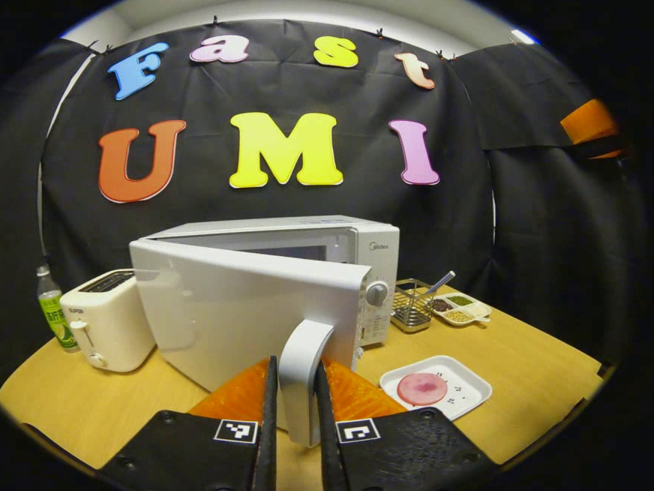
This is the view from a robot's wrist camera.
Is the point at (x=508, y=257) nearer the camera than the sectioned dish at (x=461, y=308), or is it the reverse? the sectioned dish at (x=461, y=308)
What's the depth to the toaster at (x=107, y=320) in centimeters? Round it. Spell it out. twenty-three centimetres
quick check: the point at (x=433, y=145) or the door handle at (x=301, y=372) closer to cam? the door handle at (x=301, y=372)
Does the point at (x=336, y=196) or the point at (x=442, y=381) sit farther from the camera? the point at (x=336, y=196)
